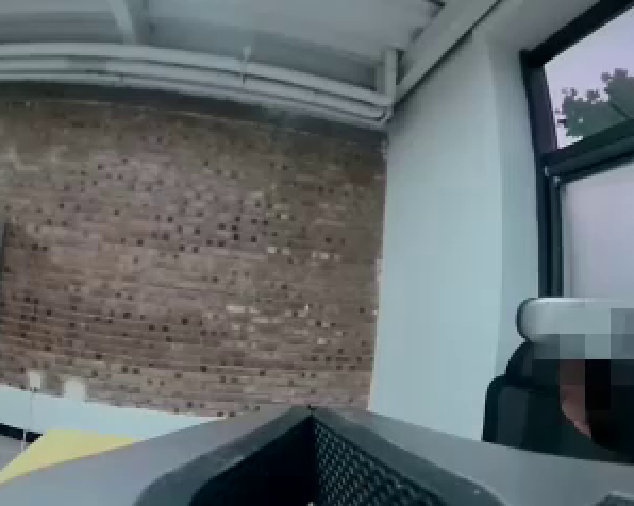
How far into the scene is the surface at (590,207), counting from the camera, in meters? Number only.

1.119

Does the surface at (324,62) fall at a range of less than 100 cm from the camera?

No

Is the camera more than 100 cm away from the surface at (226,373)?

Yes

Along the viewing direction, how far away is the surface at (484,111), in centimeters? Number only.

140.3

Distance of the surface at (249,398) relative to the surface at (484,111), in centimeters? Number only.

214.1

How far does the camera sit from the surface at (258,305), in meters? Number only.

2.037

